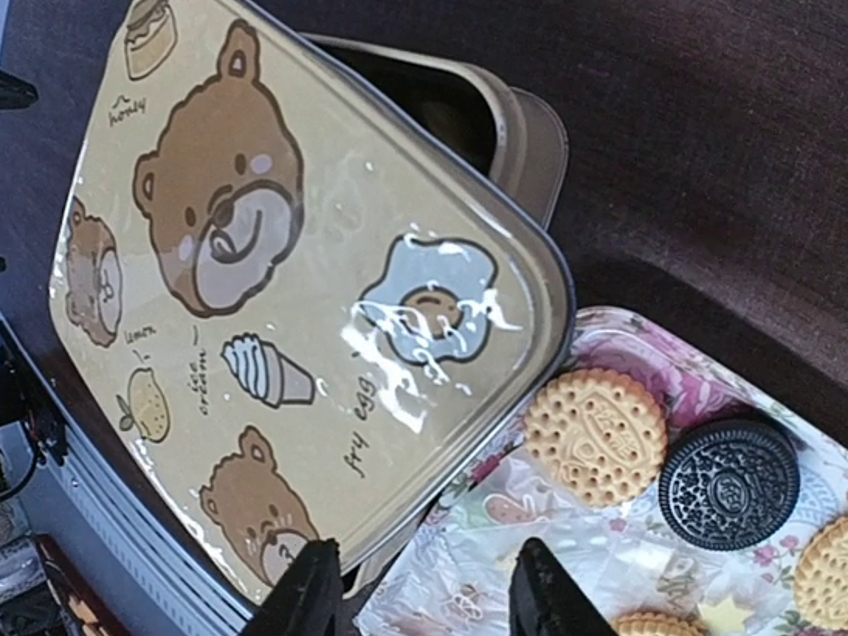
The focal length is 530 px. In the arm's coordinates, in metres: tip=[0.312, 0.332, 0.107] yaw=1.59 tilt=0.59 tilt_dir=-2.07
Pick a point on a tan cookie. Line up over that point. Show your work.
Tan cookie: at (596, 425)
Spot straight below the gripper: (550, 421)
Error right in the picture ≈ 0.015 m
Error up in the picture ≈ 0.001 m
Picture right, in the arm's axes = (cos(yaw), sin(yaw)) = (cos(1.59), sin(1.59)) = (-0.019, 1.000)
Picture up, in the arm's axes = (-sin(yaw), cos(yaw)) = (-1.000, -0.019)
Move = error right · picture right + error up · picture up = 0.015 · (-0.019, 1.000) + 0.001 · (-1.000, -0.019) = (-0.001, 0.015) m
New position = tip + move = (0.312, 0.332) + (-0.001, 0.015) = (0.311, 0.347) m
Distance to move = √((-0.001)² + 0.015²) = 0.015 m
Already lined up (within 0.02 m)? 0.015 < 0.02, so yes
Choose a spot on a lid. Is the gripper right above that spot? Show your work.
Lid: at (303, 309)
Spot straight below the gripper: (550, 421)
Error right in the picture ≈ -0.050 m
Error up in the picture ≈ 0.042 m
Picture right, in the arm's axes = (cos(yaw), sin(yaw)) = (cos(1.59), sin(1.59)) = (-0.019, 1.000)
Picture up, in the arm's axes = (-sin(yaw), cos(yaw)) = (-1.000, -0.019)
Move = error right · picture right + error up · picture up = -0.050 · (-0.019, 1.000) + 0.042 · (-1.000, -0.019) = (-0.041, -0.051) m
New position = tip + move = (0.312, 0.332) + (-0.041, -0.051) = (0.271, 0.281) m
Distance to move = √((-0.041)² + (-0.051)²) = 0.065 m
Lined up (within 0.02 m)? 0.065 ≥ 0.02, so no
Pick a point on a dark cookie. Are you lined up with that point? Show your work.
Dark cookie: at (729, 483)
Spot straight below the gripper: (550, 421)
Error right in the picture ≈ 0.060 m
Error up in the picture ≈ -0.013 m
Picture right, in the arm's axes = (cos(yaw), sin(yaw)) = (cos(1.59), sin(1.59)) = (-0.019, 1.000)
Picture up, in the arm's axes = (-sin(yaw), cos(yaw)) = (-1.000, -0.019)
Move = error right · picture right + error up · picture up = 0.060 · (-0.019, 1.000) + (-0.013) · (-1.000, -0.019) = (0.012, 0.060) m
New position = tip + move = (0.312, 0.332) + (0.012, 0.060) = (0.324, 0.392) m
Distance to move = √(0.012² + 0.060²) = 0.061 m
Lined up (within 0.02 m)? 0.061 ≥ 0.02, so no
